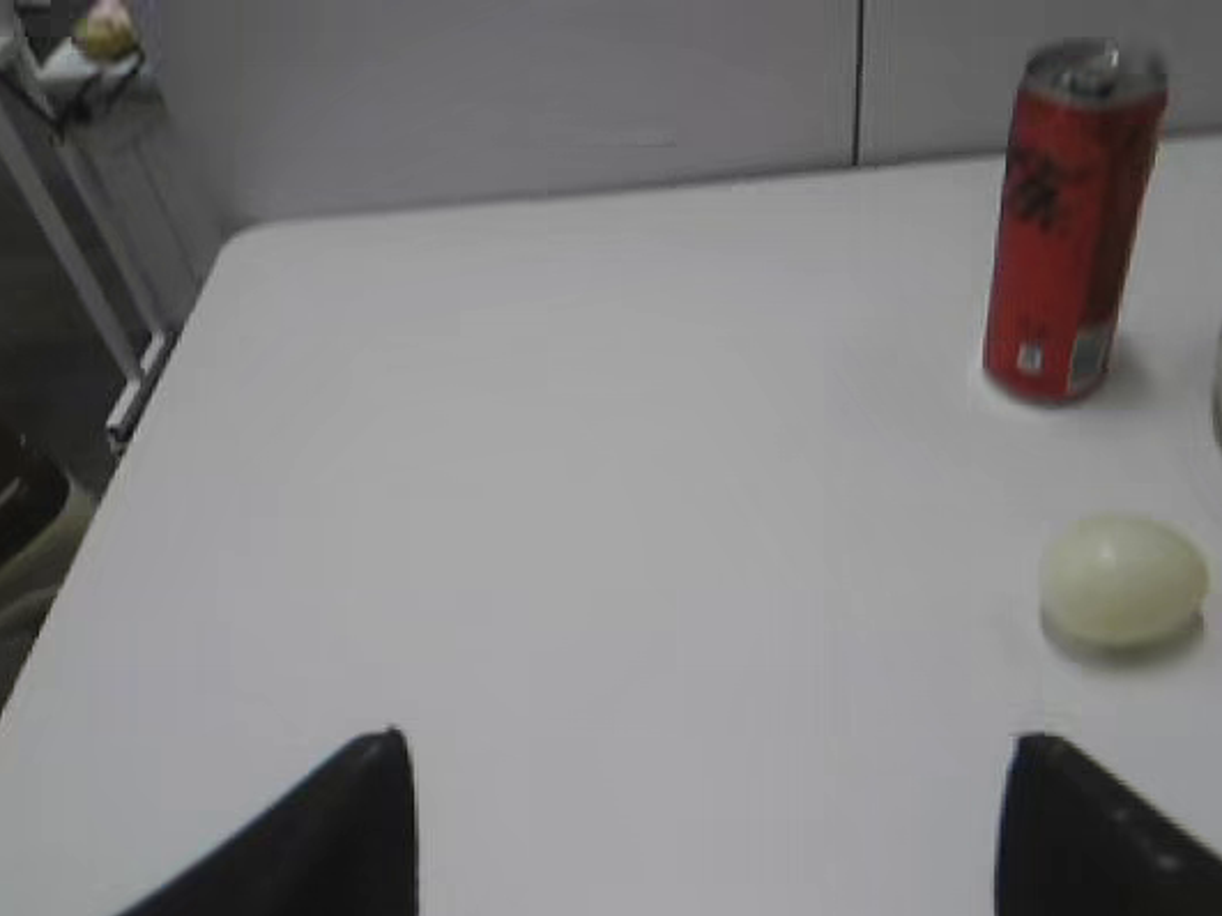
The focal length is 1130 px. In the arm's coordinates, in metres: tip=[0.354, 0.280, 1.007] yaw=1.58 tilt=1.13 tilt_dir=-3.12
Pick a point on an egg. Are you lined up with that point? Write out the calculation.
Egg: at (1124, 578)
Where the gripper would land, going straight down: below the picture
Offset right in the picture ≈ 0.148 m
Offset up in the picture ≈ 0.207 m
Picture right, in the arm's axes = (cos(yaw), sin(yaw)) = (cos(1.58), sin(1.58)) = (-0.009, 1.000)
Picture up, in the arm's axes = (-sin(yaw), cos(yaw)) = (-1.000, -0.009)
Move = offset right × picture right + offset up × picture up = 0.148 × (-0.009, 1.000) + 0.207 × (-1.000, -0.009) = (-0.208, 0.146) m
New position = tip + move = (0.354, 0.280) + (-0.208, 0.146) = (0.146, 0.426) m
Distance to move = √((-0.208)² + 0.146²) = 0.254 m
Lined up (within 0.02 m)? 0.254 ≥ 0.02, so no
